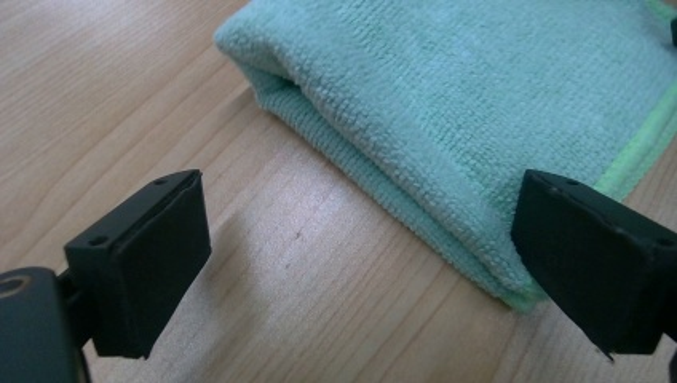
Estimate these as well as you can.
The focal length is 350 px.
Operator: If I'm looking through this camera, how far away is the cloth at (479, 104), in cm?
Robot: 10.1
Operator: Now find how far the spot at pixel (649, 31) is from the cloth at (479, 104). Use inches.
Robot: 3.3
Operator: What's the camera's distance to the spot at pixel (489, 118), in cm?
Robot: 9.9
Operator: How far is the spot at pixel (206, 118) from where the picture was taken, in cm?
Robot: 12.3
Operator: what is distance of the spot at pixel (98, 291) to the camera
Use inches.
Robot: 2.4
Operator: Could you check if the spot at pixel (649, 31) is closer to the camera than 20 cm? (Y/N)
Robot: Y
